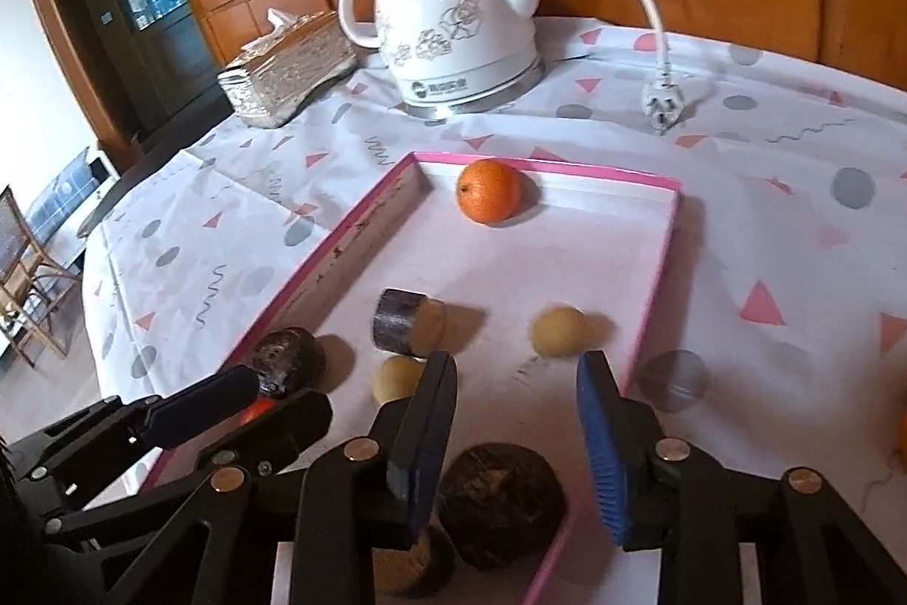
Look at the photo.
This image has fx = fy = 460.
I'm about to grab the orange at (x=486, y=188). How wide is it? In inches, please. Around 1.5 inches, I'd say.
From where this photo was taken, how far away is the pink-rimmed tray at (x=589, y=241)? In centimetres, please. It's about 25.5 centimetres away.
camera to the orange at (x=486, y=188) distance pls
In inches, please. The camera is 10.2 inches from the orange at (x=486, y=188).
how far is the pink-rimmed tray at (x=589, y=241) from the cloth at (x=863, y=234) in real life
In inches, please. Roughly 7.0 inches.
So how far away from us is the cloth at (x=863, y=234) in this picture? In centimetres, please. The depth is 22.0 centimetres.
